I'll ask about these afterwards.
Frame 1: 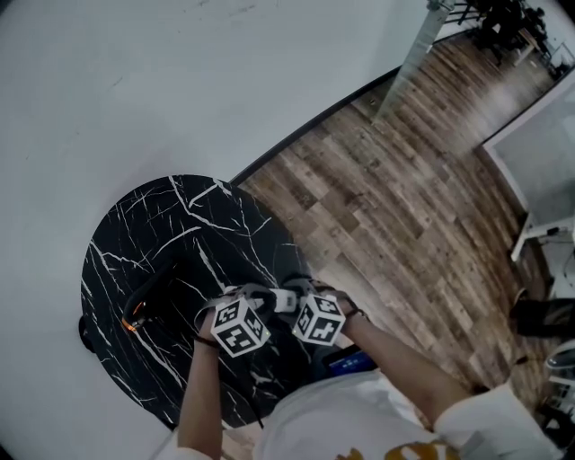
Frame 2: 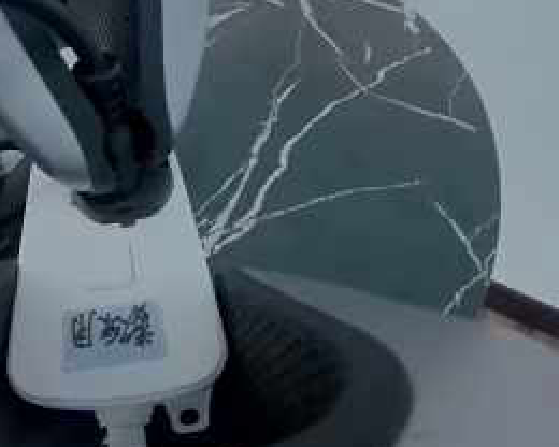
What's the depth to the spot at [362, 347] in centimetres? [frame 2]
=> 5.4 cm.
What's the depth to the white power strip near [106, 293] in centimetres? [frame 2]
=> 6.5 cm.
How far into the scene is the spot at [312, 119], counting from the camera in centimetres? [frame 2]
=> 17.8 cm.
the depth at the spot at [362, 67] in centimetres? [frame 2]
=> 21.8 cm.
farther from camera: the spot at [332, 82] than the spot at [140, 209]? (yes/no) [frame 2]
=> Yes.
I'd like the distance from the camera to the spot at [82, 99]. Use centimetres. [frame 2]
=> 7.3 cm.
